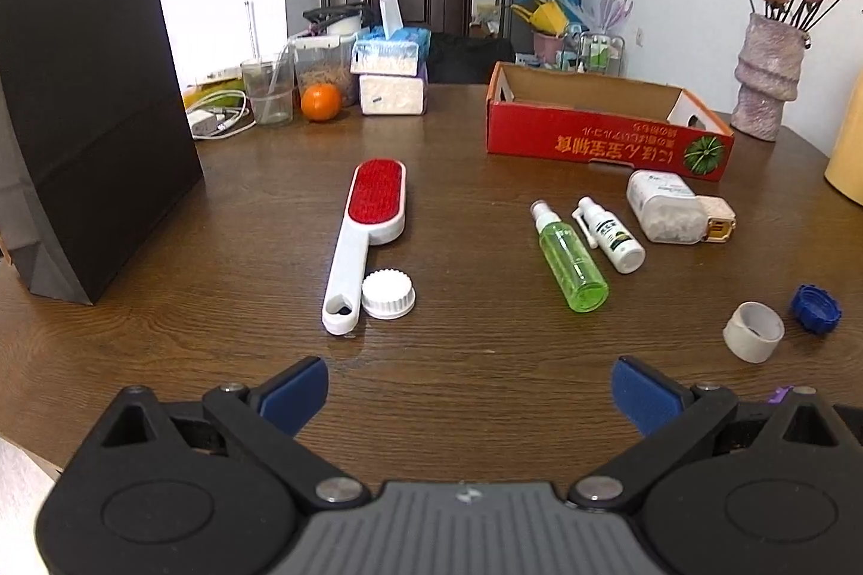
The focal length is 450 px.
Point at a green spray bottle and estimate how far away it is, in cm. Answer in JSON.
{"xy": [584, 286], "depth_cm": 31.8}
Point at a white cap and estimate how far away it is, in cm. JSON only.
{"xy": [388, 295], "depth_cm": 32.0}
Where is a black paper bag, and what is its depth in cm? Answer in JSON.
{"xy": [97, 155], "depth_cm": 30.0}
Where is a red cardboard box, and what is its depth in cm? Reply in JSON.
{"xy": [550, 115], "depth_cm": 51.2}
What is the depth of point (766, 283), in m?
0.369
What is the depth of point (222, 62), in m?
2.536
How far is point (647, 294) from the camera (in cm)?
35.4
